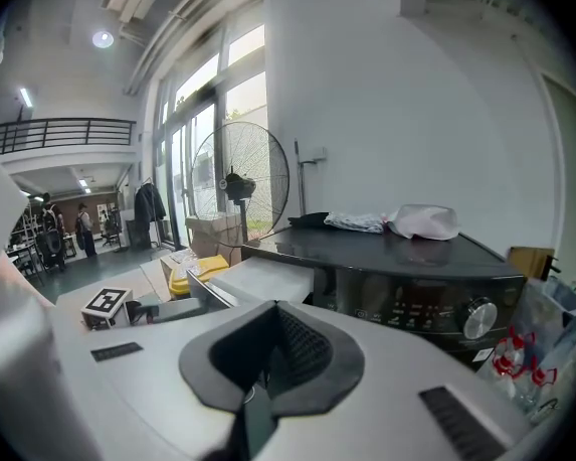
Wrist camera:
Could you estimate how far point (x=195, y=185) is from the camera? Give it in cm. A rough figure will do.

212

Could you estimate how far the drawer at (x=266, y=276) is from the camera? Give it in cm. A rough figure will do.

29

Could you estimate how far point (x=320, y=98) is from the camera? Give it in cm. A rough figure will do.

82

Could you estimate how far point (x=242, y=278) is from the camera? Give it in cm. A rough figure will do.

28

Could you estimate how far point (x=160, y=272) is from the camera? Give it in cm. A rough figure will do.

192

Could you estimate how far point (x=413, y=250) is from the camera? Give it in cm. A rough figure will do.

26

